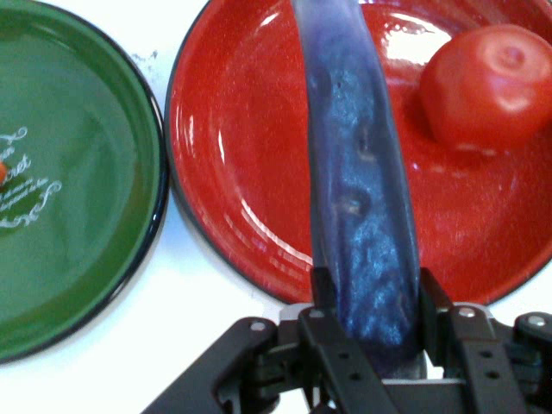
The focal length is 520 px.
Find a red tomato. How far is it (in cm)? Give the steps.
Location: (493, 84)
Edge pixels: (484, 27), (484, 152)
Apparent span = 152 - 27 = 125 px
Physical span ≈ 6.9 cm
Distance = focal length * physical span / apparent span = 520 * 6.9 / 125 = 28.7 cm
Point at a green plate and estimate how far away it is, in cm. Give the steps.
Location: (78, 197)
Edge pixels: (84, 21), (84, 323)
Apparent span = 323 - 21 = 302 px
Physical span ≈ 18.3 cm
Distance = focal length * physical span / apparent span = 520 * 18.3 / 302 = 31.5 cm
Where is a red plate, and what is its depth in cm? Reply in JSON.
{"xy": [233, 164], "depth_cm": 32.9}
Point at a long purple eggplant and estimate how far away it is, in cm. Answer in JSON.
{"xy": [359, 182], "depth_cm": 16.9}
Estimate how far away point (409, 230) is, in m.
0.168
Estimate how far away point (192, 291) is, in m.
0.318
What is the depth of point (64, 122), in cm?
33.9
